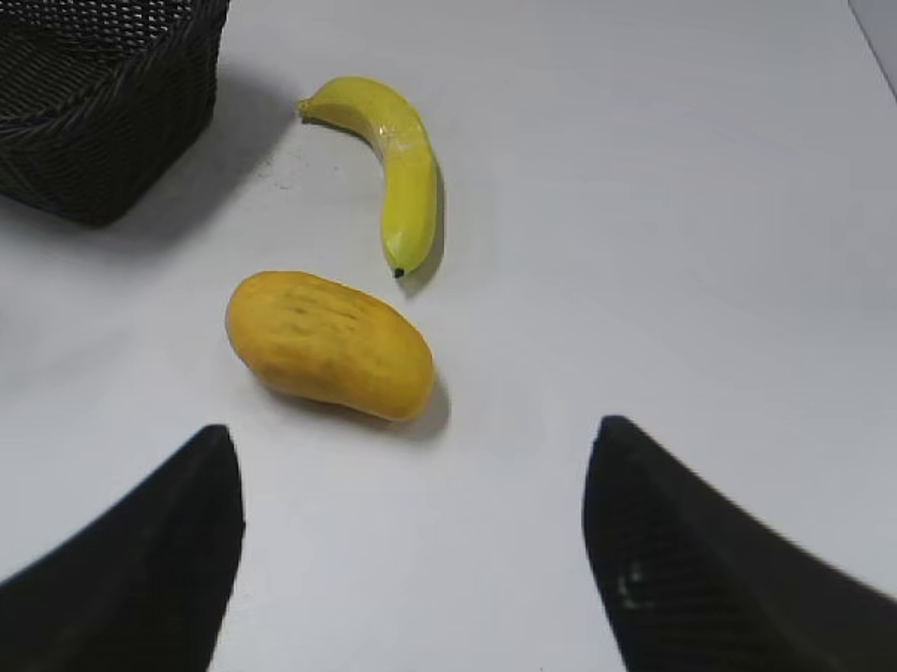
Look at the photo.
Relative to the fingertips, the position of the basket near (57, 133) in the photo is higher.
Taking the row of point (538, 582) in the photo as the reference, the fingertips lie above it.
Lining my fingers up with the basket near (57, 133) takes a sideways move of 0.177 m to the left.
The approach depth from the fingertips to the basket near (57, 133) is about 0.288 m.
